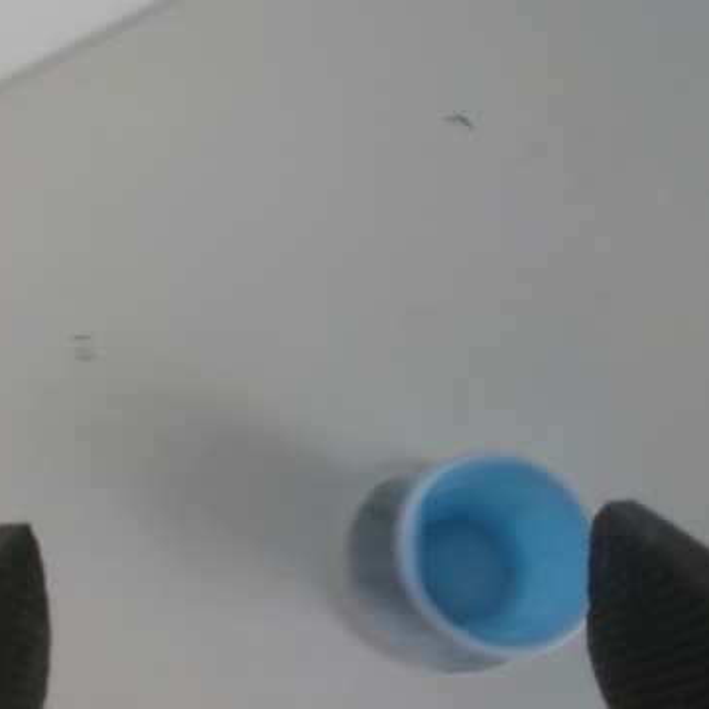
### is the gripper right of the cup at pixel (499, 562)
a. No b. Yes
a.

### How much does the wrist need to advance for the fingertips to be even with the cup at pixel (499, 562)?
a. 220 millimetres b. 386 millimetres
a.

